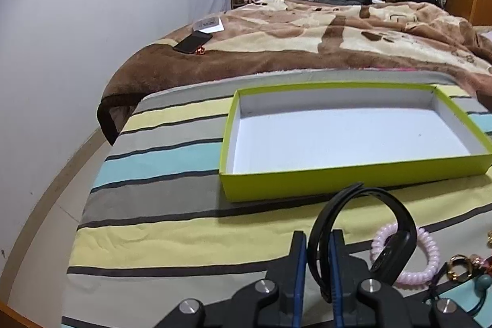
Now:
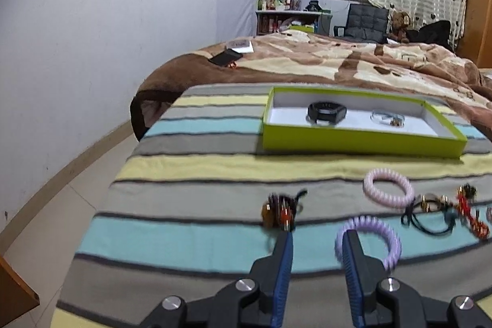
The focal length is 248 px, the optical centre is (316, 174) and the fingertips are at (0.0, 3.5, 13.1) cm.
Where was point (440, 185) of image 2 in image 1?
[468, 229]
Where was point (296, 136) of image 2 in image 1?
[269, 182]
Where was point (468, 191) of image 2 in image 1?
out of view
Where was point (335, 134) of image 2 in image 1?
[325, 175]
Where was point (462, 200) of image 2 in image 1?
out of view
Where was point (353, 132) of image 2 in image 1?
[351, 168]
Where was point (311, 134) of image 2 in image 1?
[289, 177]
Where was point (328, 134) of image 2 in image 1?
[314, 176]
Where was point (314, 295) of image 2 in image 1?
out of view
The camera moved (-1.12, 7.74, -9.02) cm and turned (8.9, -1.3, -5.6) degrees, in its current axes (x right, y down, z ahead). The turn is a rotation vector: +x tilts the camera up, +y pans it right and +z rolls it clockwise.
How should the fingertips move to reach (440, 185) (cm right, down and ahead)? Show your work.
In image 1: (468, 229)
Lens distortion: too large to triangulate
Depth ≈ 26.4 cm
Right of the camera ≈ 14.6 cm
Down from the camera ≈ 1.3 cm
From the fingertips = (right, down, depth) − fingertips = (14.6, 1.3, 26.4) − (0.0, 3.5, 13.1) = (14.6, -2.2, 13.3) cm
Between the fingers? no
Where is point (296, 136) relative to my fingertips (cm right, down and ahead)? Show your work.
In image 1: (269, 182)
Lens distortion: small
With the camera's turn undone = (269, 182) rotated by (-8.9, 1.3, 5.6) degrees = (272, 216)
Disparity in y = 216 − 136 = 80 px
Pixels from centre = 216 − 174 = 42 px
Depth = (focal length × move down − pixels from centre × move ahead) ÷ disparity = (248 × 7.74 − 42 × (-9.02)) ÷ 80 = (1919.52 − (-378.84)) ÷ 80 = 2298.36 ÷ 80 = 28.7 cm
Right of the camera = (x − centre x) × depth ÷ focal length = (296 − 316) × 28.7 ÷ 248 = -2.3 cm
Down from the camera = (y − centre y) × depth ÷ focal length = (136 − 174) × 28.7 ÷ 248 = -4.4 cm
From the fingertips = (right, down, depth) − fingertips = (-2.3, -4.4, 28.7) − (0.0, 3.5, 13.1) = (-2.3, -7.9, 15.6) cm
Between the fingers? no
